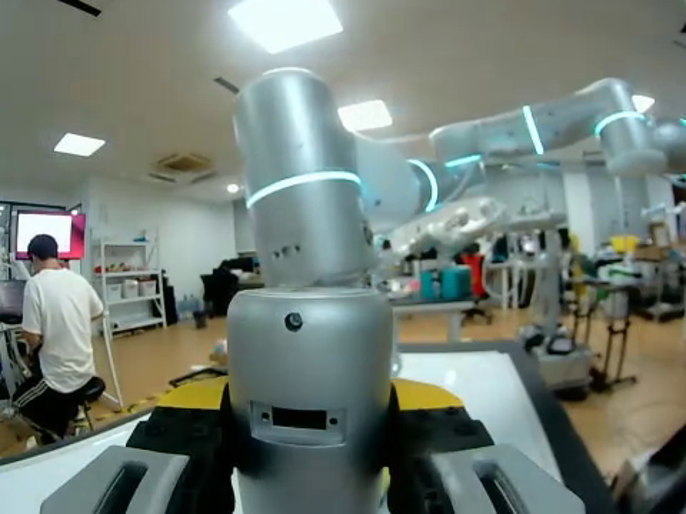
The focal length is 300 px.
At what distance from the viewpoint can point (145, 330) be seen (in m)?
4.07

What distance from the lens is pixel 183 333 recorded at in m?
4.03

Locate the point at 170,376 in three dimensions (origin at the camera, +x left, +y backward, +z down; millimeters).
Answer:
(1594, -2361, 1144)

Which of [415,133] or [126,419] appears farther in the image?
[415,133]

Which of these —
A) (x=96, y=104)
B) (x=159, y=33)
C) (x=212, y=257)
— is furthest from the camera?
(x=212, y=257)

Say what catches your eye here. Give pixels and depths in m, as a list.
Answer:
- probe [309,384]: 0.069 m

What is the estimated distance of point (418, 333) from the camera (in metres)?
3.49

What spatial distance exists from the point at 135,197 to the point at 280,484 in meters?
5.58

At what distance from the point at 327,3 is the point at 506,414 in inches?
83.14

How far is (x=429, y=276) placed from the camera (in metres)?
1.65

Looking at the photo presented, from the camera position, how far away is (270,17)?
1452 mm

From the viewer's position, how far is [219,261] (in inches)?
231.19

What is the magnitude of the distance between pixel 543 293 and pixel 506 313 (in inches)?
93.05

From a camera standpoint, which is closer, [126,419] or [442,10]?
[126,419]

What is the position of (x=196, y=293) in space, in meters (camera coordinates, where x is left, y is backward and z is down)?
(2.802, -5.324, 0.719)

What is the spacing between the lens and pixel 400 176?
12.44 inches

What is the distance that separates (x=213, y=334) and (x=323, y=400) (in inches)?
177.16

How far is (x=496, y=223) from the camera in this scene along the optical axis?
1.45m
